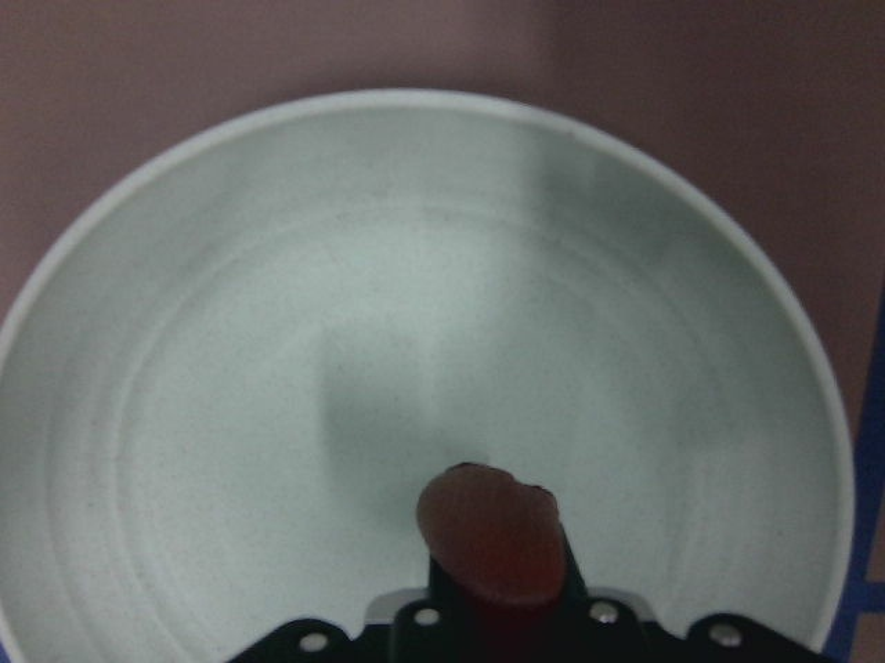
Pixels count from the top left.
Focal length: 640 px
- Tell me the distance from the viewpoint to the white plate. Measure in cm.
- 15.9 centimetres
